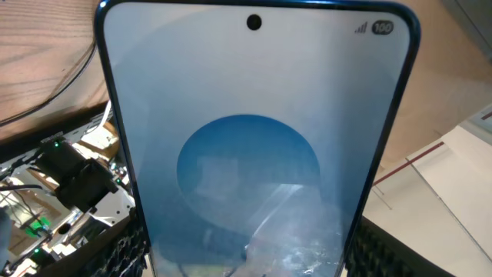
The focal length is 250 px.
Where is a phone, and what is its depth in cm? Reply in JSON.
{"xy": [257, 84], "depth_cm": 6.9}
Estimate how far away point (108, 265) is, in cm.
6.9
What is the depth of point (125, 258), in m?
0.080
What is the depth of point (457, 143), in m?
2.418
